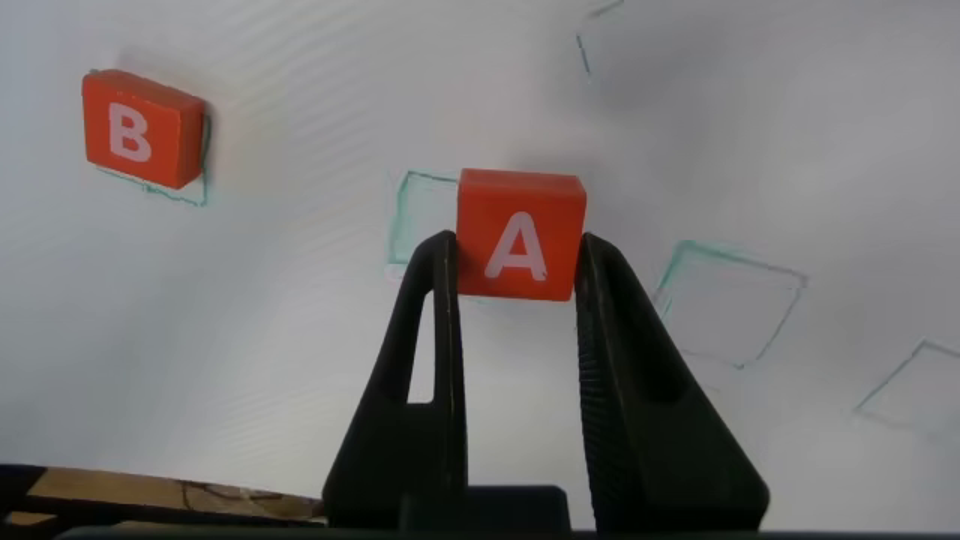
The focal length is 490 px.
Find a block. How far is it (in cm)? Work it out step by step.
Location: (521, 209)
Edge pixels: (457, 231), (580, 239)
Span in pixels = sqrt((580 - 457)**2 + (239 - 231)**2) = 123 px
Actual span ~ 3.0 cm
Distance = focal length * actual span / span in pixels = 490 * 3.0 / 123 = 12.0 cm
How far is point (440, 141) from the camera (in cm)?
16.9
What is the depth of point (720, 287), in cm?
19.5
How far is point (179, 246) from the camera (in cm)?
19.3
